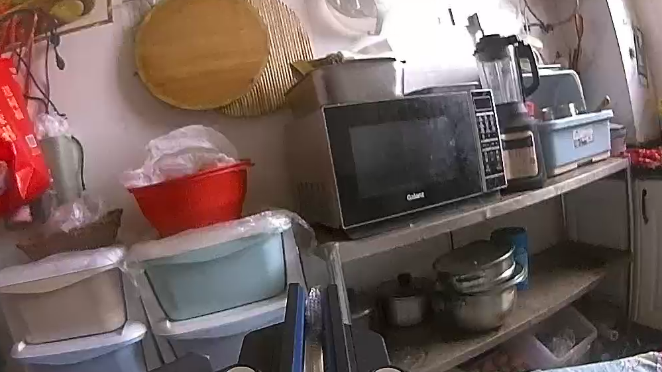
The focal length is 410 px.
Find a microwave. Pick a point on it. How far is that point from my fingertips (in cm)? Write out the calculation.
Where the fingertips would meet: at (315, 309), depth: about 12.9 cm
Microwave: at (365, 164), depth: about 83.8 cm
Ahead = object depth - fingertip depth = 83.8 - 12.9 = 70.9 cm
Right of the fingertips: about 11.0 cm
Down from the fingertips: about -10.5 cm
Straight-line distance = sqrt(ahead^2 + right^2 + down^2) = sqrt(70.9^2 + 11.0^2 + (-10.5)^2) = 72.5 cm
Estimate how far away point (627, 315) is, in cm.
114.5
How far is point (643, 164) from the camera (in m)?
1.05
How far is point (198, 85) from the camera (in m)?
1.03
